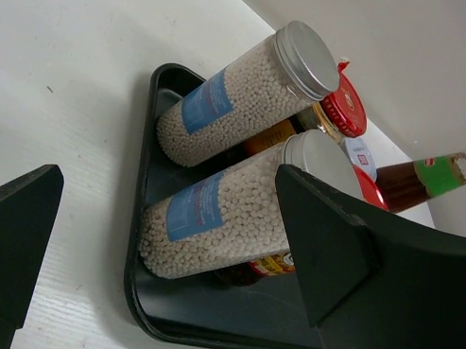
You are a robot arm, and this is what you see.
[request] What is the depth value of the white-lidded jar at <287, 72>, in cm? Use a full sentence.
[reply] The white-lidded jar at <287, 72> is at a depth of 24.2 cm.
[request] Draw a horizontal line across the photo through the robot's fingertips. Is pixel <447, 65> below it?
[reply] No.
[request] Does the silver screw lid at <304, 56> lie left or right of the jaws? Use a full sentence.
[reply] Horizontally, the silver screw lid at <304, 56> is offset from the gripper to the right.
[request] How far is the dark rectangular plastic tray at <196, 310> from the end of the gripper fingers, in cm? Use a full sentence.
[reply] From the fingertips, the distance to the dark rectangular plastic tray at <196, 310> comes to 18.2 cm.
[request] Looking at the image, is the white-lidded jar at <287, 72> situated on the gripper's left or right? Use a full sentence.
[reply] To line up with the white-lidded jar at <287, 72>, the gripper must shift right.
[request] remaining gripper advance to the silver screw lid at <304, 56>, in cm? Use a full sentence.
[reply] The axial distance from the jaws to the silver screw lid at <304, 56> is 10.9 cm.
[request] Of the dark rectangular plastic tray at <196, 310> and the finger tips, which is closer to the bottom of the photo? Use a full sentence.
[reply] The dark rectangular plastic tray at <196, 310> is closer to the bottom edge than the finger tips.
